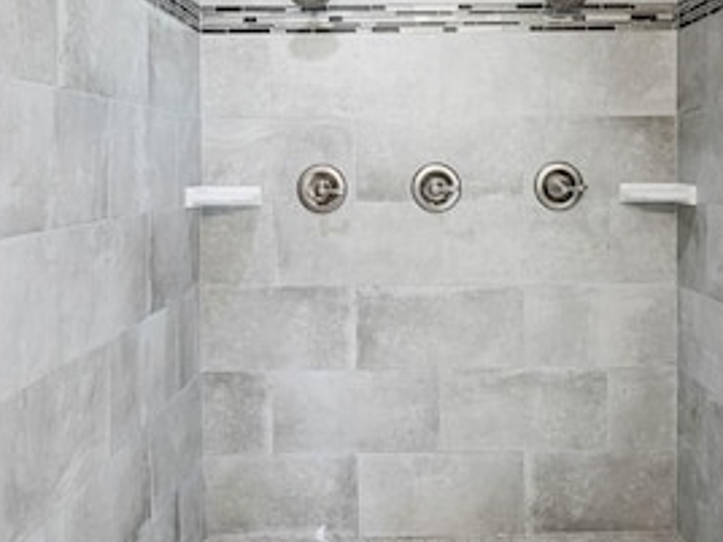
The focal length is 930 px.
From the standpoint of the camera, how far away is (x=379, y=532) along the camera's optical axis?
10.6 feet

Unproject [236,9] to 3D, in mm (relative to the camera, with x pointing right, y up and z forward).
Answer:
(-416, 873, 3055)

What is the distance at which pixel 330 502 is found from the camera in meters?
3.24

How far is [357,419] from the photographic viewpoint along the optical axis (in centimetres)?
320

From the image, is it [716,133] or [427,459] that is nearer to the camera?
[716,133]

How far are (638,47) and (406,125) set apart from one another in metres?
0.83

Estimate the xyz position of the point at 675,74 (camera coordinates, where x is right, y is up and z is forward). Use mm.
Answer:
(1064, 665, 3045)

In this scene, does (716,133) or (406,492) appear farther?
(406,492)

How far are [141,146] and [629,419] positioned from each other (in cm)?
184

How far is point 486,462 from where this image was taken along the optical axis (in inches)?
126

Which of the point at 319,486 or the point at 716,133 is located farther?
the point at 319,486

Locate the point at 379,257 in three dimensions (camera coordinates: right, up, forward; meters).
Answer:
(0.06, 0.05, 3.14)

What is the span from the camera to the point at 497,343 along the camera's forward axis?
3.16 meters

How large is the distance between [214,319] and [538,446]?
3.82 ft

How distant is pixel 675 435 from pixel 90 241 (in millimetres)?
2075

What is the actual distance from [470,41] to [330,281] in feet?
3.05

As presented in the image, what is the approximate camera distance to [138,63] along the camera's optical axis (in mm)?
2402

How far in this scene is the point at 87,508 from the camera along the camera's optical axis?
7.00 ft

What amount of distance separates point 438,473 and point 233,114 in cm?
138

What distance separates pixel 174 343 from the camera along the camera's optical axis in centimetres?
284

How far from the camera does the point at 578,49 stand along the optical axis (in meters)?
3.03
